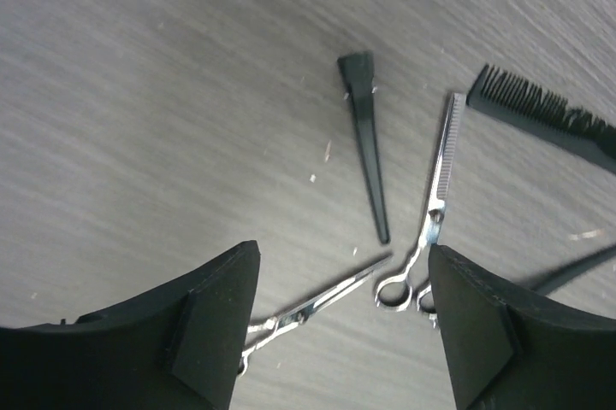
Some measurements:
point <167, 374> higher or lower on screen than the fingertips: lower
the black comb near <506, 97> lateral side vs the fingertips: right
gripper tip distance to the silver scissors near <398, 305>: 123 millimetres
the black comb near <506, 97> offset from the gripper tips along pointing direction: 96 millimetres
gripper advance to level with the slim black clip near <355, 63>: 91 millimetres
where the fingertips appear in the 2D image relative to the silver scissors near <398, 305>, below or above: above
